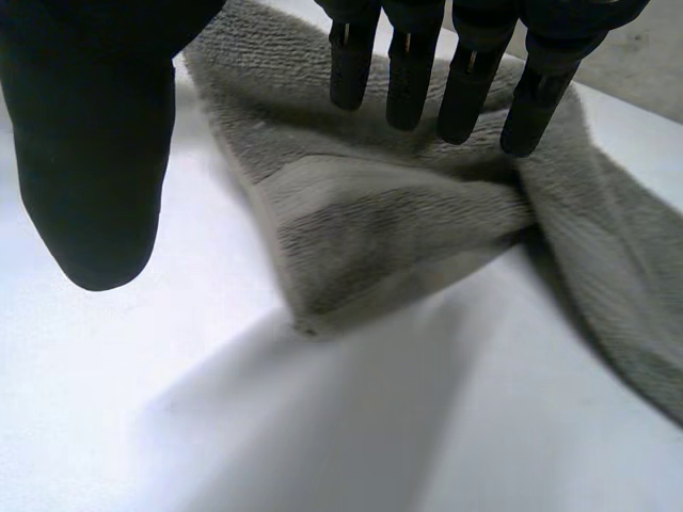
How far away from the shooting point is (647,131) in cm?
53.7

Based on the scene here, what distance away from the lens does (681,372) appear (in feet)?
0.757

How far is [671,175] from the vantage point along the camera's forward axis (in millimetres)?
438

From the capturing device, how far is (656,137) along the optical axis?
0.526 meters

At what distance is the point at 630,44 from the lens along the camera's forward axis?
1.930ft
